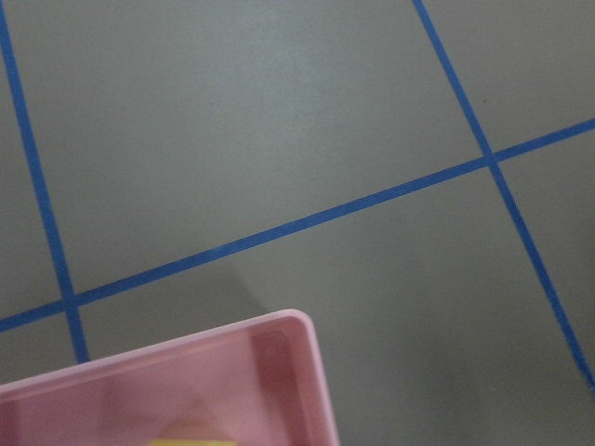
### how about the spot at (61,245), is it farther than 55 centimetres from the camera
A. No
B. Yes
A

